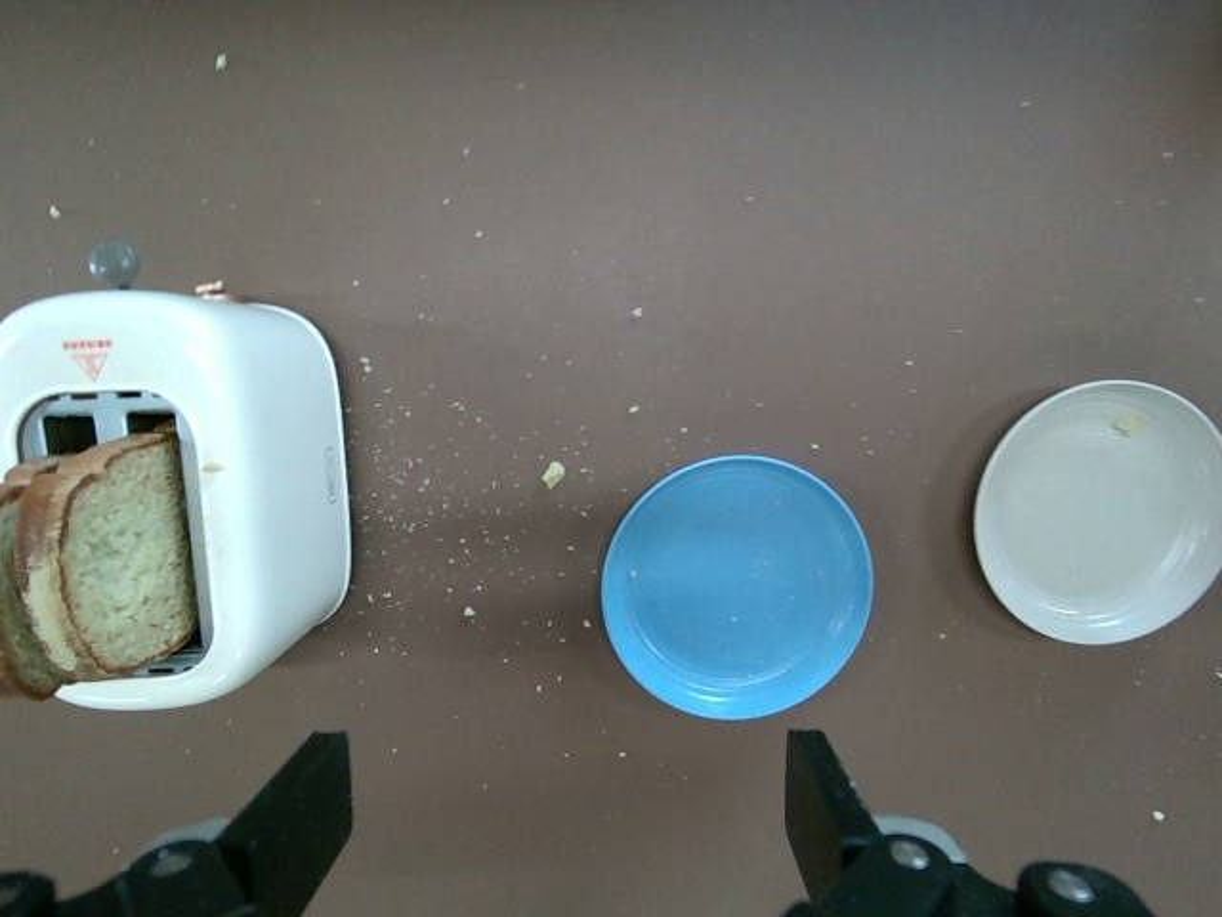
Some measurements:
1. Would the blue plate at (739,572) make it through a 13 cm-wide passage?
no
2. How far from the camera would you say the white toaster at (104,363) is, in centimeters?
36.6 cm
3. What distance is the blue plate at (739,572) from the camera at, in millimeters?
551 mm
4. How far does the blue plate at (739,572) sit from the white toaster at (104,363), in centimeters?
41.4 cm
